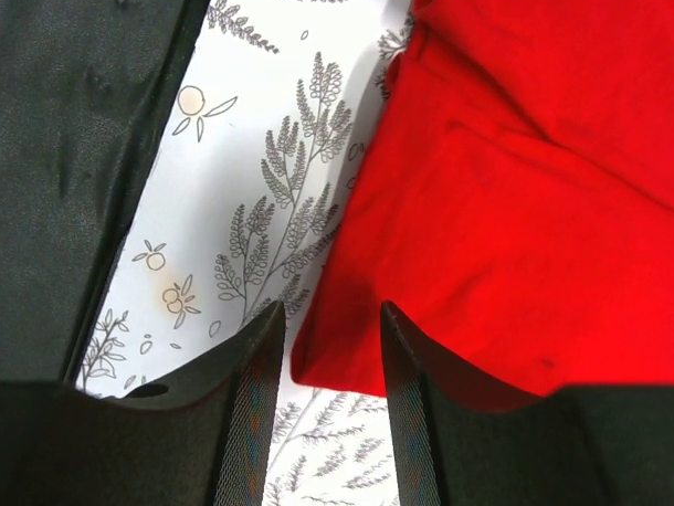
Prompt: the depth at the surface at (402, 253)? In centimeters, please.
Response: It's 15.3 centimeters away.

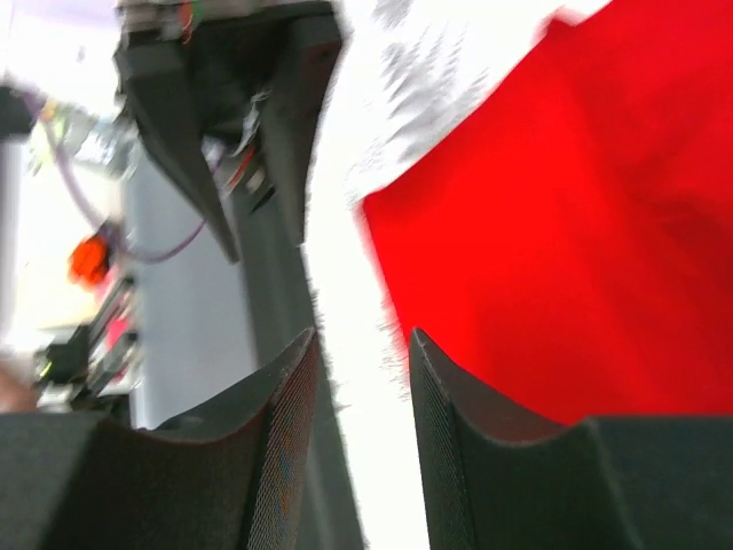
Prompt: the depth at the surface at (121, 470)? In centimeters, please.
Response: It's 3.7 centimeters away.

